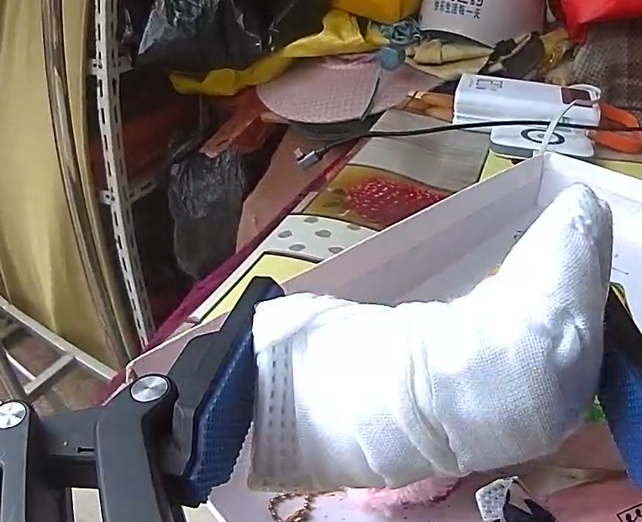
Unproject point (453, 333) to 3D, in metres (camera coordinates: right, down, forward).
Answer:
(0.021, 0.012, 0.082)

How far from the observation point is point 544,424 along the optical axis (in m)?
0.076

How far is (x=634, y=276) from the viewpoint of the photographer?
0.876ft

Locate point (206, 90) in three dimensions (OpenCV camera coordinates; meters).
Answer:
(-0.229, -0.315, 0.943)

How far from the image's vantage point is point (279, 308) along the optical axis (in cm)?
10.2

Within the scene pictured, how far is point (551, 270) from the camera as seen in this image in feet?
0.253

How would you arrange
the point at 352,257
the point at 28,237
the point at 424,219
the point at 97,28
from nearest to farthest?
the point at 352,257
the point at 424,219
the point at 97,28
the point at 28,237

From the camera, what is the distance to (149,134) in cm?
95.7

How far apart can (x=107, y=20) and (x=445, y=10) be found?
0.568 meters

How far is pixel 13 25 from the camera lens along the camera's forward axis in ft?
2.871

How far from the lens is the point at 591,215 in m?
0.080

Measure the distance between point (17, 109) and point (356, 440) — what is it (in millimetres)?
1146

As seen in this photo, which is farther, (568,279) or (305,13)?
(305,13)

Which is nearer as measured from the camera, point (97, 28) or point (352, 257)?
point (352, 257)

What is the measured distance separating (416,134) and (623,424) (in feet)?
1.324

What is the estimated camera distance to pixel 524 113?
1.456ft

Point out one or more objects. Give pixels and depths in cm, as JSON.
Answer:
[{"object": "rolled white cloth", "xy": [478, 353], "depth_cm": 7.8}, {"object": "metal rack", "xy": [58, 34], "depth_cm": 58.8}, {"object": "shallow white box", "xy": [461, 202], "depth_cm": 28.0}]

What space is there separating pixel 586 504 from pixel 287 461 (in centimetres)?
9.7
